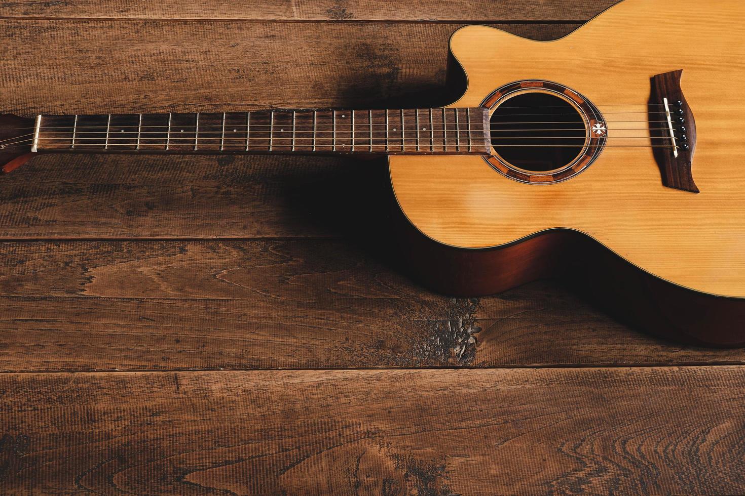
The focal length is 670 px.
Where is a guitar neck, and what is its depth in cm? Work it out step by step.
Pixel: (270, 134)
Edge pixels: (36, 134), (486, 130)
Apparent size = √((486 - 36)² + (134 - 130)²) = 450 px
True size ≈ 45.2 cm
Distance from the camera = focal length · true size / apparent size = 670 · 45.2 / 450 = 67.3 cm
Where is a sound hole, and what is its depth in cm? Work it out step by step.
Pixel: (537, 131)
Edge pixels: (491, 126), (584, 137)
Apparent size = √((584 - 491)² + (137 - 126)²) = 94 px
True size ≈ 10.1 cm
Distance from the camera = focal length · true size / apparent size = 670 · 10.1 / 94 = 72.0 cm
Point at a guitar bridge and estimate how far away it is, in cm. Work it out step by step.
Pixel: (673, 131)
Edge pixels: (664, 73), (680, 189)
Apparent size = √((680 - 664)² + (189 - 73)²) = 117 px
True size ≈ 11.9 cm
Distance from the camera = focal length · true size / apparent size = 670 · 11.9 / 117 = 68.1 cm
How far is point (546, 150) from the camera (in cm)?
72.9
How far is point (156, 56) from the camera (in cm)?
79.4
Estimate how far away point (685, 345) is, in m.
0.721
